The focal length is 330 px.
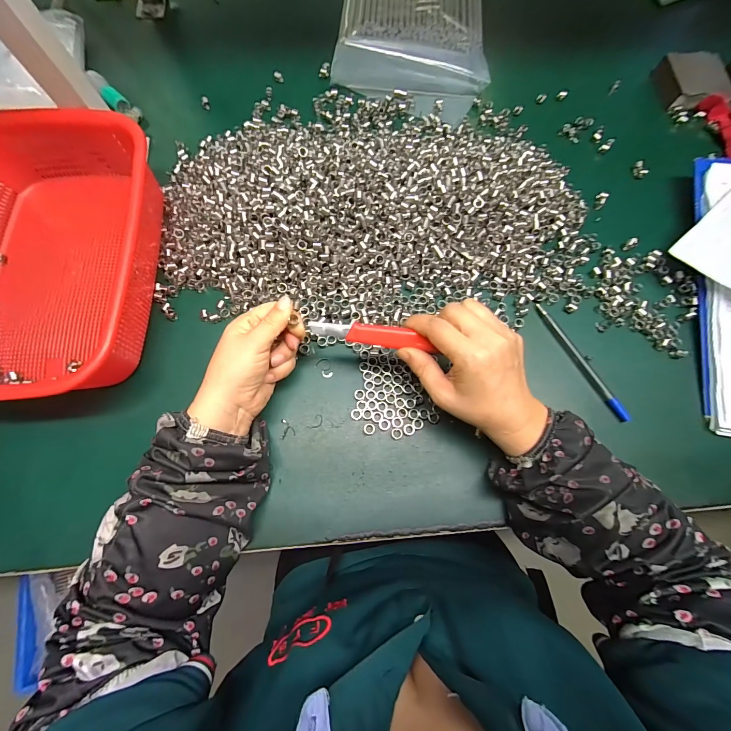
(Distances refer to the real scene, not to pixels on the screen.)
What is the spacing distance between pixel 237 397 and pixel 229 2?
0.666 metres

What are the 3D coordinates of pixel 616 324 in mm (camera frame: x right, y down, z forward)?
(273, -44, 358)

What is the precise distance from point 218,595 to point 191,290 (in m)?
0.304

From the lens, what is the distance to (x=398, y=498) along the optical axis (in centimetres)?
30.4

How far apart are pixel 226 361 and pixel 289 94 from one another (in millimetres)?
455

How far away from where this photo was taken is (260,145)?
40.2 cm

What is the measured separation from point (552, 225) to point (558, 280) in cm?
7.4

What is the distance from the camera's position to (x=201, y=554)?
256 millimetres

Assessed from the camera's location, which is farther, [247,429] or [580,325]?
[580,325]

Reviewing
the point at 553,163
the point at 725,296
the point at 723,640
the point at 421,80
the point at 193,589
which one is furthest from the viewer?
the point at 421,80

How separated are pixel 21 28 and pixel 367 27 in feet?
1.280

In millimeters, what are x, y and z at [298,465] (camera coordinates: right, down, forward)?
(-63, 95, 314)

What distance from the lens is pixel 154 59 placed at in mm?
537

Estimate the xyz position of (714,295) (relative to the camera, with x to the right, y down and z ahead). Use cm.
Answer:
(36.2, -7.2, 34.3)

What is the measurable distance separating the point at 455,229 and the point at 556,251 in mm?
126

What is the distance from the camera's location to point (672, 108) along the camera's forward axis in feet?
1.489

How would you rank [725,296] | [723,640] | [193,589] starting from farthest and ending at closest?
[725,296]
[193,589]
[723,640]

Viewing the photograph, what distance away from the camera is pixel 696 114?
453 millimetres

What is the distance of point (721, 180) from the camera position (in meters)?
0.374

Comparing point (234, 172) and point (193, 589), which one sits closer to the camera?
point (193, 589)

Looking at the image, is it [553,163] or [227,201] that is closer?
[227,201]

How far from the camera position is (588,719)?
0.167m

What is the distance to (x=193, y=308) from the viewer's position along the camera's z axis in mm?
363
